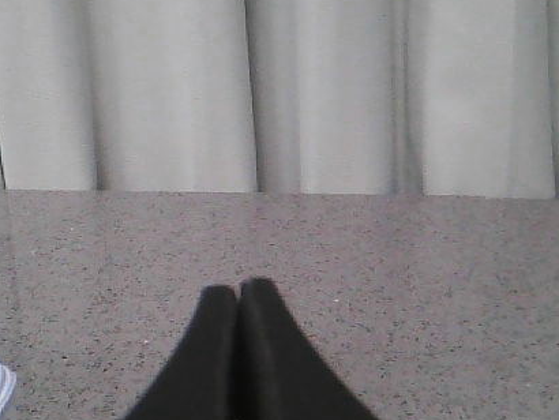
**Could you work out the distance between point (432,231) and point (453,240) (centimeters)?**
2.3 centimetres

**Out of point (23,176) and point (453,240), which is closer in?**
point (453,240)

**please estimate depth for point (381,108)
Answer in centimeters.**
66.3 centimetres

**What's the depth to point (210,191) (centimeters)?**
69.0 centimetres

